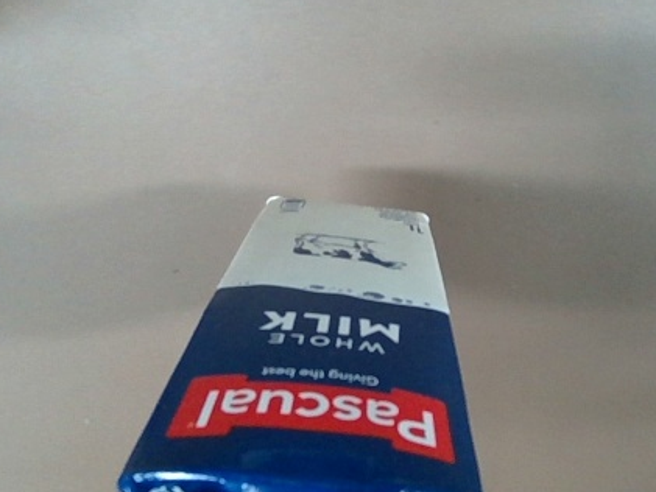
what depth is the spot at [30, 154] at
I'd say 41.7cm.
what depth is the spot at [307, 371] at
I'd say 13.8cm.
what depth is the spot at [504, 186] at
I'd say 40.1cm.
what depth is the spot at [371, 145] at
I'd say 39.8cm.
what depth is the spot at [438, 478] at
I'd say 11.1cm.
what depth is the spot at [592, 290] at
I'd say 41.9cm.
